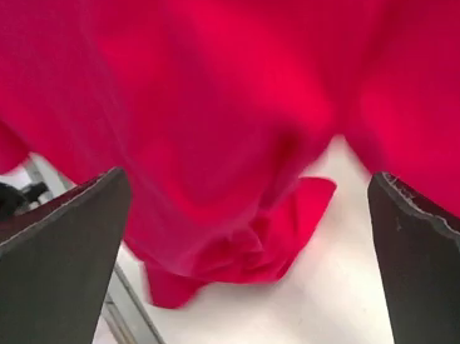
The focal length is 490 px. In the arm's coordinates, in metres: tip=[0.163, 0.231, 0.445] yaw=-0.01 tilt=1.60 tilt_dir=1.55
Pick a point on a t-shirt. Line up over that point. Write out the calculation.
T-shirt: pixel (243, 9)
Going straight down, the gripper lands: below the image
Offset right in the image ≈ -0.009 m
Offset up in the image ≈ 0.122 m
Image right, in the arm's axes = (cos(yaw), sin(yaw)) = (cos(-0.01), sin(-0.01)) = (1.000, -0.010)
Image up, in the arm's axes = (-sin(yaw), cos(yaw)) = (0.010, 1.000)
Move = offset right · image right + offset up · image up = -0.009 · (1.000, -0.010) + 0.122 · (0.010, 1.000) = (-0.008, 0.122) m
New position = tip + move = (0.163, 0.231) + (-0.008, 0.122) = (0.155, 0.353) m
Length of the move = √((-0.008)² + 0.122²) = 0.122 m
Lined up to begin with (within 0.02 m)? 0.122 ≥ 0.02, so no
